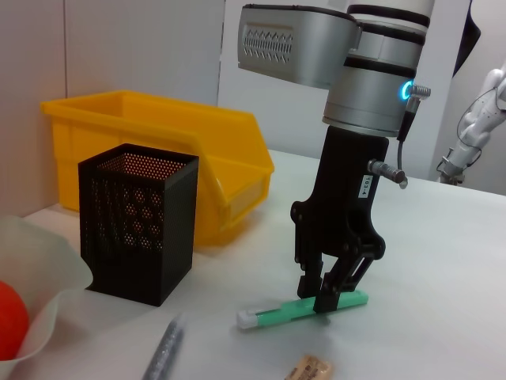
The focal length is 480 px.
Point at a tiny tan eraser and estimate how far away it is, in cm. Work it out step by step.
Pixel: (310, 368)
Edge pixels: (295, 367), (332, 367)
Size in pixels = 332 - 295 = 37 px
True size ≈ 2.5 cm
Distance from the camera = focal length · true size / size in pixels = 480 · 2.5 / 37 = 32.4 cm
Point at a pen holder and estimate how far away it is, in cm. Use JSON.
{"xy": [137, 190], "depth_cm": 35.8}
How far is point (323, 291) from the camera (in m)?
0.371
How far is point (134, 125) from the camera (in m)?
0.465
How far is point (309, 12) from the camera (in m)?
0.258
